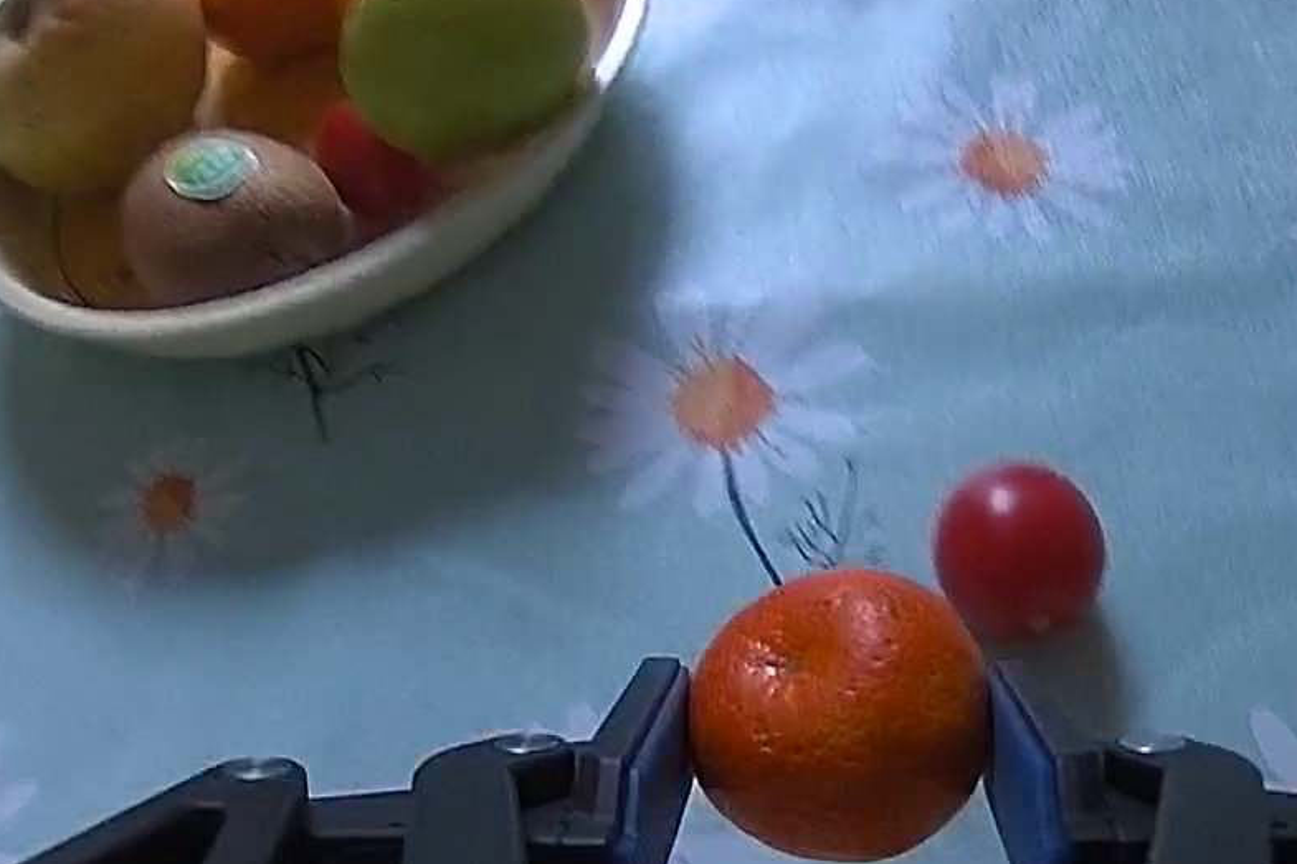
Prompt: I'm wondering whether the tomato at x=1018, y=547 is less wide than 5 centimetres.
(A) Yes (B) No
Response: (A)

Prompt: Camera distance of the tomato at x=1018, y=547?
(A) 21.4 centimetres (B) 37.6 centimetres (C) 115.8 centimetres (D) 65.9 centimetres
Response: (A)

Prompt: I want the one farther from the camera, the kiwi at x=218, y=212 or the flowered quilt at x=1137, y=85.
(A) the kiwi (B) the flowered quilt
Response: (B)

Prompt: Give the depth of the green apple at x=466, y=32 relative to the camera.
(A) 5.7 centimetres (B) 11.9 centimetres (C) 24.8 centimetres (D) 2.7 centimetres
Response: (C)

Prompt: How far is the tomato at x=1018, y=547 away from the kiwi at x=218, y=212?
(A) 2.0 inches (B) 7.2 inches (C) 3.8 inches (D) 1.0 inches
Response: (B)

